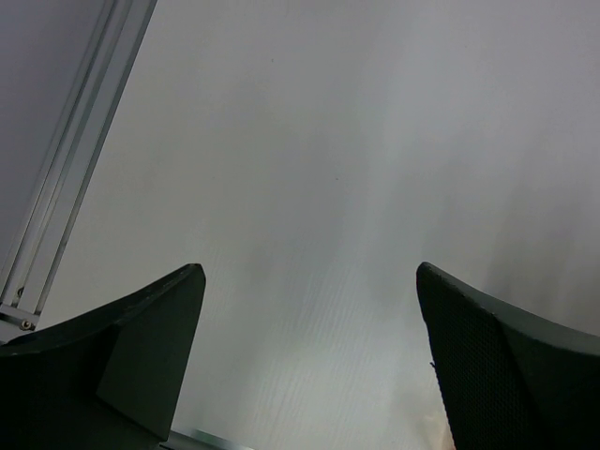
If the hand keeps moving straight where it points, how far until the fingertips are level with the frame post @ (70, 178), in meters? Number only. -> 0.236
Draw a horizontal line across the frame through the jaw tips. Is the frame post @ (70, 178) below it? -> No.
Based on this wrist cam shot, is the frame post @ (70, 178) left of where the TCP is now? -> Yes.
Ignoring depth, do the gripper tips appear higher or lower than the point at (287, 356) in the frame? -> Higher.
